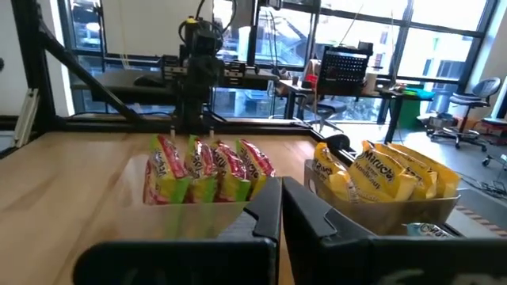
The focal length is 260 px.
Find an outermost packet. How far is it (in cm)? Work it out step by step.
Location: (331, 172)
Opposite edges: (324, 184), (344, 168)
Size in pixels = sqrt((344 - 324)^2 + (184 - 168)^2) = 26 px
Real size: about 3.3 cm
Distance = focal length * real size / size in pixels = 260 * 3.3 / 26 = 33.0 cm
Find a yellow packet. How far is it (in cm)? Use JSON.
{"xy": [447, 178], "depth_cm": 33.9}
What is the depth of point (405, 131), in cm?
430.3
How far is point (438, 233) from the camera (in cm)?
20.7
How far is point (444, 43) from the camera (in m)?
3.99
